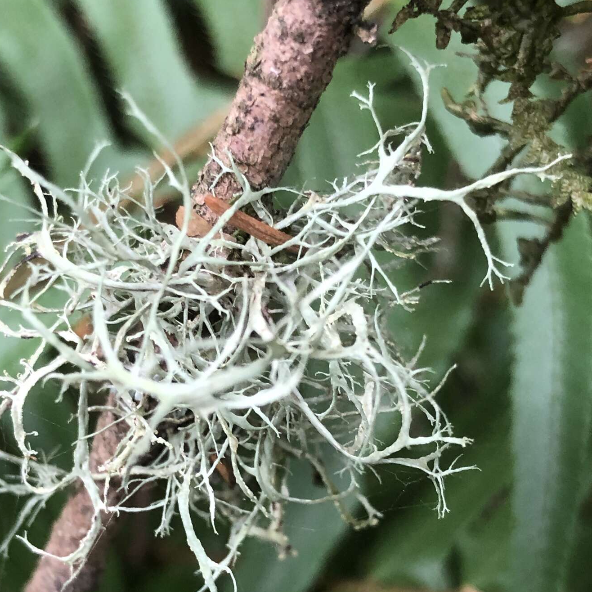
the brown needle fragment at column 249, row 224 depth from viewpoint ... 98 millimeters.
the surface at column 314, row 65 depth estimate ... 92 millimeters.
distance camera to the surface at column 237, row 149 ... 96 millimeters.
the surface at column 483, row 15 camera depth ... 96 millimeters.
the surface at column 314, row 65 to the brown needle fragment at column 249, row 224 dist ... 18 millimeters.
the surface at column 546, row 28 z distance from camera ... 97 millimeters.
